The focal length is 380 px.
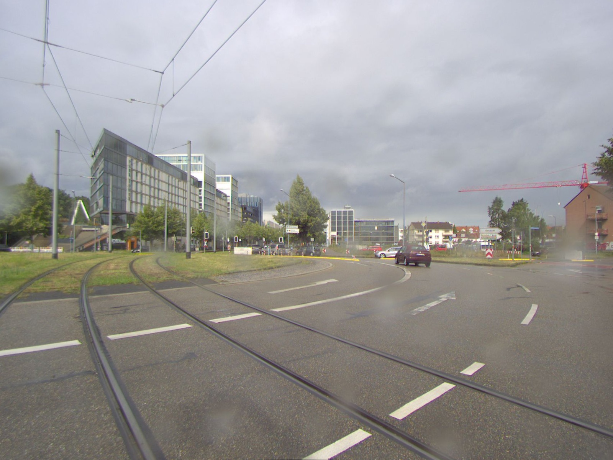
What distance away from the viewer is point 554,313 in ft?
26.3

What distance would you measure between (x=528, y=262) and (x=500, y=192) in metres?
6.09

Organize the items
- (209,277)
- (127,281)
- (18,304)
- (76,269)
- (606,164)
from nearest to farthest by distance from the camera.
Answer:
(18,304) → (127,281) → (209,277) → (76,269) → (606,164)

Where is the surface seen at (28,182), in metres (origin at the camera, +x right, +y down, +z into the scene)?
(-45.68, -7.48, 60.88)

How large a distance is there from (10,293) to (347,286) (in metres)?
9.16

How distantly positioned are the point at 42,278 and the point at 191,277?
16.3ft

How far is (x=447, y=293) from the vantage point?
1063 cm

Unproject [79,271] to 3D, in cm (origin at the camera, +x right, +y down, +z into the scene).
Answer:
(-948, 167, 1549)

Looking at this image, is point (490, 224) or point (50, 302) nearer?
point (50, 302)

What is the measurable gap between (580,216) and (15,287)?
9110 cm

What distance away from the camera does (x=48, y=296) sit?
9.20 meters

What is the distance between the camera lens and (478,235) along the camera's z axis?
110ft

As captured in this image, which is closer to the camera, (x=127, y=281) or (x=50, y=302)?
(x=50, y=302)

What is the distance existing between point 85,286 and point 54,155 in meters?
19.4

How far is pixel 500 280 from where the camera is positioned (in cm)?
3277

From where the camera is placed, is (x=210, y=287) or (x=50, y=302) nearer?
(x=50, y=302)

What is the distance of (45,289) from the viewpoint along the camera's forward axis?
32.8 feet

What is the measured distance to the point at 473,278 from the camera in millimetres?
33614

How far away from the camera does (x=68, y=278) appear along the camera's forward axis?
12936mm

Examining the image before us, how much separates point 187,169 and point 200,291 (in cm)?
2036

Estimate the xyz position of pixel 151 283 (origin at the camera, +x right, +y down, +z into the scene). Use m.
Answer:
(-4.92, 1.63, 11.85)

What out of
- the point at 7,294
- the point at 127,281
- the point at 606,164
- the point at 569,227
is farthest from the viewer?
the point at 569,227

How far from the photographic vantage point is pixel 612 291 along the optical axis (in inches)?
464
